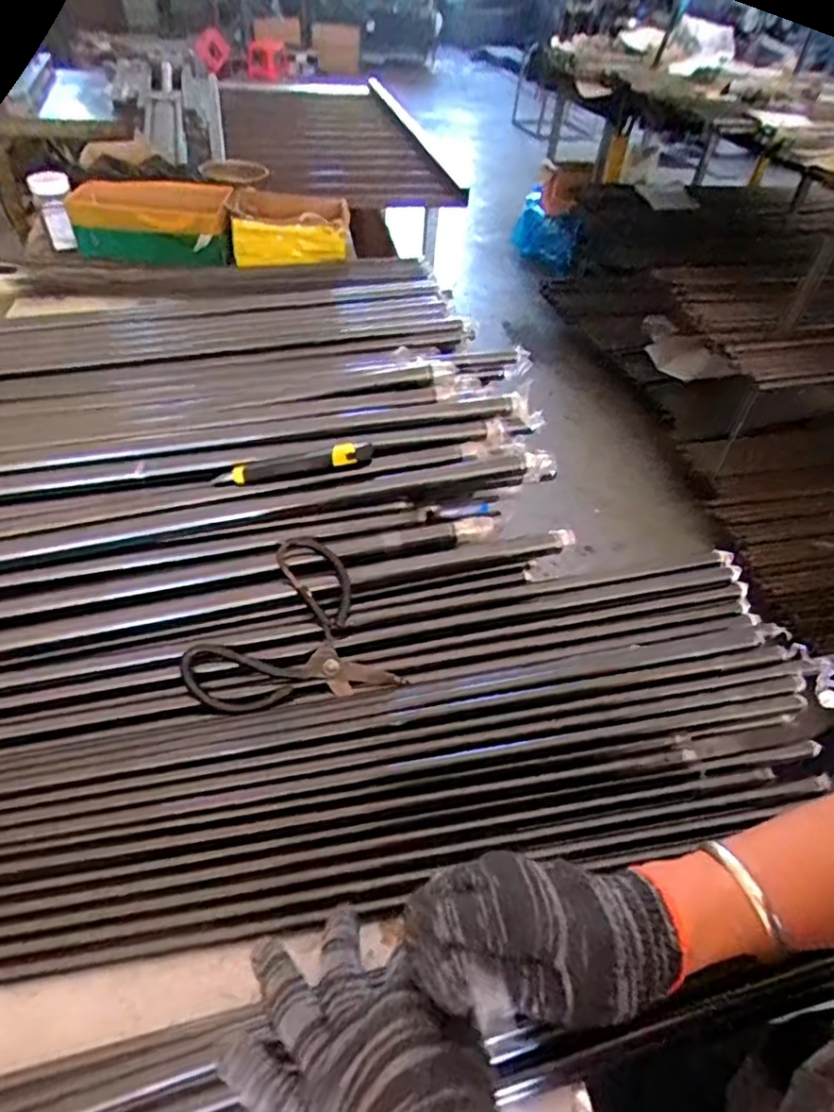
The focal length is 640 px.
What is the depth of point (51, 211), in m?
1.096
